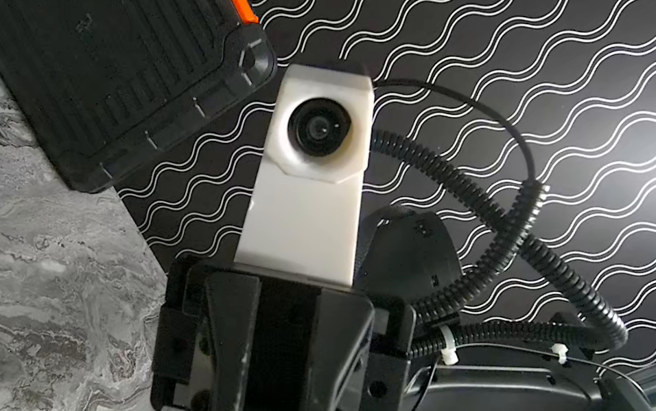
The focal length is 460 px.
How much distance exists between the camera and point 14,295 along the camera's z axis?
0.37 m

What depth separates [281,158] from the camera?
0.646 ft

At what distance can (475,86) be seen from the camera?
658mm

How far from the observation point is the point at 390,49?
0.65 meters

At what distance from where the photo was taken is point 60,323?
0.40 meters

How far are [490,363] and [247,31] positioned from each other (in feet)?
1.19

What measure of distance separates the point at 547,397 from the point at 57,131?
0.53m

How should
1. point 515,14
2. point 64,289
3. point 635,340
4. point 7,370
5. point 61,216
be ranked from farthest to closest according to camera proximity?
point 635,340 > point 515,14 > point 61,216 > point 64,289 > point 7,370

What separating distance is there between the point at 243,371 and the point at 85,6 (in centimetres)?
46.7

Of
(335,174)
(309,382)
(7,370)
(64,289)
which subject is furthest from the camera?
(64,289)

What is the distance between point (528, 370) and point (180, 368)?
0.26 metres

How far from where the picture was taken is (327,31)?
2.117ft

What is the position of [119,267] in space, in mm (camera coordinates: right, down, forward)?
(-266, 73, 542)

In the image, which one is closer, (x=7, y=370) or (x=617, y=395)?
(x=7, y=370)

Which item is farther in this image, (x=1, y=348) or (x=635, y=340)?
(x=635, y=340)

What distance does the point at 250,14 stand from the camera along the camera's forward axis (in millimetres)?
495

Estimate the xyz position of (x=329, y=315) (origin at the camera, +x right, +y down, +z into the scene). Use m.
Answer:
(-0.001, 0.036, 0.162)

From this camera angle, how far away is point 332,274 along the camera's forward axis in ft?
0.62

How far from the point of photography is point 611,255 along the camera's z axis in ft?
2.30

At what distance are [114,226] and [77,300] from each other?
154 millimetres

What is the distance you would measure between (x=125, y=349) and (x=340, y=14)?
48.2 centimetres

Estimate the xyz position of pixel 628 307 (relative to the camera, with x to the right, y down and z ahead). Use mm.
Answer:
(410, 138, 720)
